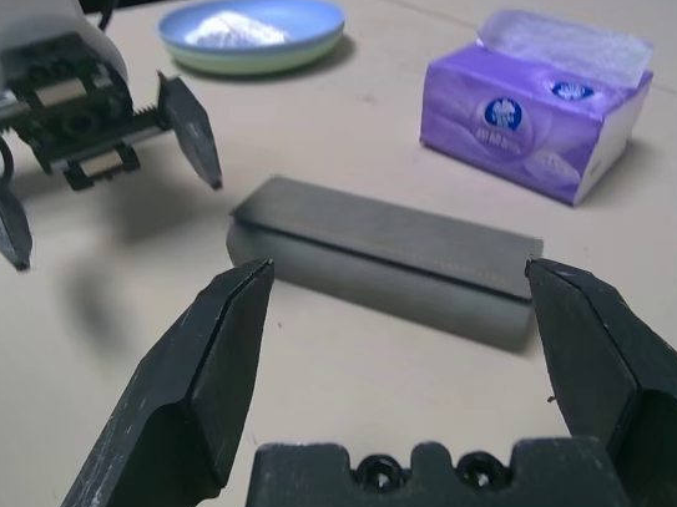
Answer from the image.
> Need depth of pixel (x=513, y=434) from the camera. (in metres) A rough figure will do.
0.19 m.
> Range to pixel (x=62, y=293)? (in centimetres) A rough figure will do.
26 cm.
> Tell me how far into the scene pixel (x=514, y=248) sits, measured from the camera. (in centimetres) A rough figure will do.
23 cm.
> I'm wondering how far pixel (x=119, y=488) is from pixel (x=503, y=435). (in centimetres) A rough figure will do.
16 cm.
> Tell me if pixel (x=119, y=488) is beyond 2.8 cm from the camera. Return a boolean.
True
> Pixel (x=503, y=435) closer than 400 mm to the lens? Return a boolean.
True
